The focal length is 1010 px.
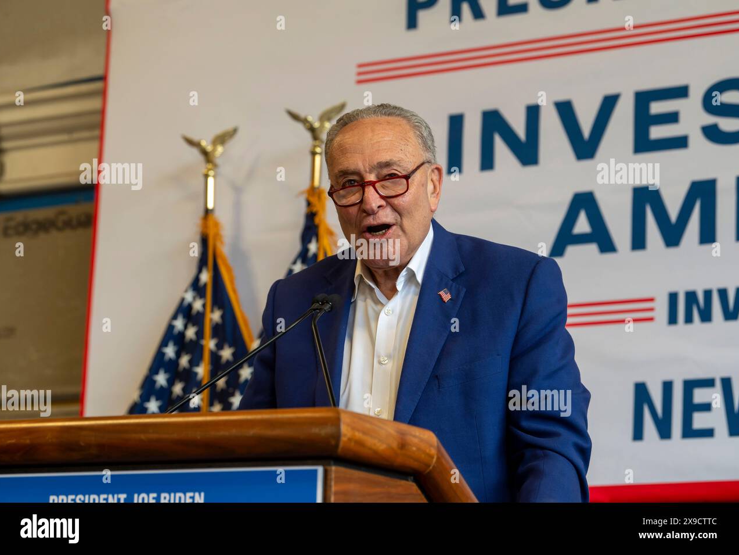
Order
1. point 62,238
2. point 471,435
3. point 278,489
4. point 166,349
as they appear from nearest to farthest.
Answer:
point 278,489 → point 471,435 → point 166,349 → point 62,238

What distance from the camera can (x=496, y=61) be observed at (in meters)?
4.34

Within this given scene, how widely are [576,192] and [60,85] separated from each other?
3.14 meters

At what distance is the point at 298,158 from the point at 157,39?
3.54ft

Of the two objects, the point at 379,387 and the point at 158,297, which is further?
the point at 158,297

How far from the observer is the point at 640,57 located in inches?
160

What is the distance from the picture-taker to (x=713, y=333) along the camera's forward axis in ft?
12.2

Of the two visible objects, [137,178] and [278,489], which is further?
[137,178]

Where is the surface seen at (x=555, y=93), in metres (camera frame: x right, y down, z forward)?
(0.77, -0.76, 4.20)

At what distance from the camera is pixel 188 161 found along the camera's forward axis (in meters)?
4.91

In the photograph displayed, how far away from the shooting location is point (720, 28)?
394 centimetres

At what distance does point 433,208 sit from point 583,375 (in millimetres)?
1282

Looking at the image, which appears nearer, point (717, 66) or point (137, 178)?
point (717, 66)

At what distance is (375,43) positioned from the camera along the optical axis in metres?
4.61

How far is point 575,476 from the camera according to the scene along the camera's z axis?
233 centimetres

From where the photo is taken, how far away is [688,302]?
12.4 feet

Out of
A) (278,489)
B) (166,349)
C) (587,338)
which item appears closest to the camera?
(278,489)

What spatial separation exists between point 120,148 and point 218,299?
0.99 metres

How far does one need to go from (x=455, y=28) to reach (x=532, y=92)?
48 centimetres

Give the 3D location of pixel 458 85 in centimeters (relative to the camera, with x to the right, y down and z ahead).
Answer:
(38, -83, 439)

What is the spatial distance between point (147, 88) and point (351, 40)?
3.63 feet

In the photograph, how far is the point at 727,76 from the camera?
391 cm

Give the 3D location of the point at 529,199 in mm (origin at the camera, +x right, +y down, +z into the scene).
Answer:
(654, -320, 4141)
